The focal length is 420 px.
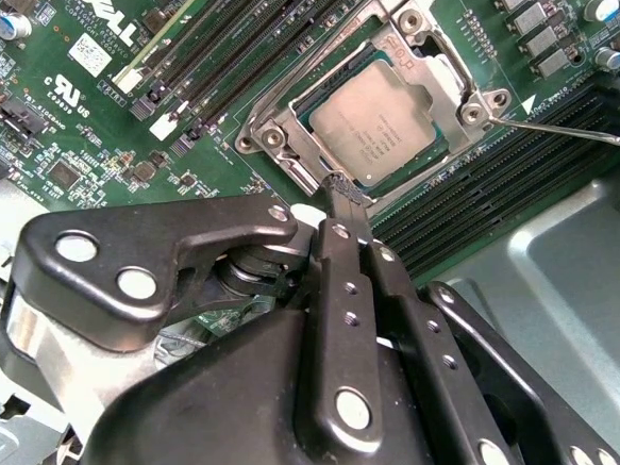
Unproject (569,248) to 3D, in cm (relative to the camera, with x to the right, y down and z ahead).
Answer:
(11.7, 0.7, 19.1)

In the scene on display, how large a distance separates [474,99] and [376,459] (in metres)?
0.149

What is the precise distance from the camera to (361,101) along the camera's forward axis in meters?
0.167

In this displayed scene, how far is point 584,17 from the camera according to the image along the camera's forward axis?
0.160 m

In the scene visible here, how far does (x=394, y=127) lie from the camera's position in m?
0.173

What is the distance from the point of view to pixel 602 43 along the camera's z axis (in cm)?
16.6

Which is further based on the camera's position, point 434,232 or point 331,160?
point 434,232

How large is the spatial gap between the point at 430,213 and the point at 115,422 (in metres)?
0.172

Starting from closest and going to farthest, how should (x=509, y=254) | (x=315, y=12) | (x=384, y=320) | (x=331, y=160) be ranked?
(x=384, y=320) → (x=315, y=12) → (x=331, y=160) → (x=509, y=254)

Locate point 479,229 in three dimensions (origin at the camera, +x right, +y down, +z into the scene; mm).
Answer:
(83, -2, 208)

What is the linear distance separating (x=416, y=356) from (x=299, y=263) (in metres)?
0.043

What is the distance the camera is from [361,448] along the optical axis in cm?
6.3

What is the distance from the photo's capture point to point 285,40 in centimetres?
16.0

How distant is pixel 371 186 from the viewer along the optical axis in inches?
7.52

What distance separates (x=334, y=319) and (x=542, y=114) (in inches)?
5.88

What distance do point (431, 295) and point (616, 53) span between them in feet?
0.413

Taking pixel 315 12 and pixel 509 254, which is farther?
pixel 509 254

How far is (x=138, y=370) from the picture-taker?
71mm

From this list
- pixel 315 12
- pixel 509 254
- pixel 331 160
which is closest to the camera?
pixel 315 12

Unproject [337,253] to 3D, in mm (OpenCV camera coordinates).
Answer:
(7, 6, 112)

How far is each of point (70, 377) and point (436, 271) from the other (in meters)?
0.187

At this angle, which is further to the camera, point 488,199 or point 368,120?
point 488,199

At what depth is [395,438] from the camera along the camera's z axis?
0.236 feet
